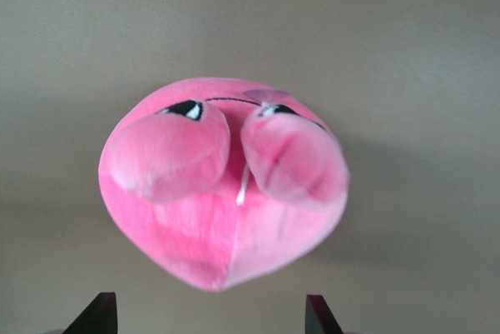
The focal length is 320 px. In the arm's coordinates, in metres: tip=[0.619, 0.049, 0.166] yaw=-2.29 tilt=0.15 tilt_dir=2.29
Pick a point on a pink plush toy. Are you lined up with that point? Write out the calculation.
Pink plush toy: pixel (209, 202)
Spot straight below the gripper: (218, 269)
Offset right in the picture ≈ -0.003 m
Offset up in the picture ≈ 0.045 m
Picture right, in the arm's axes = (cos(yaw), sin(yaw)) = (cos(-2.29), sin(-2.29)) = (-0.659, -0.752)
Picture up, in the arm's axes = (-sin(yaw), cos(yaw)) = (0.752, -0.659)
Move = offset right × picture right + offset up × picture up = -0.003 × (-0.659, -0.752) + 0.045 × (0.752, -0.659) = (0.036, -0.027) m
Target = tip + move = (0.619, 0.049) + (0.036, -0.027) = (0.655, 0.022) m
Length of the move = √(0.036² + (-0.027)²) = 0.045 m
Lined up (within 0.02 m)? 0.045 ≥ 0.02, so no
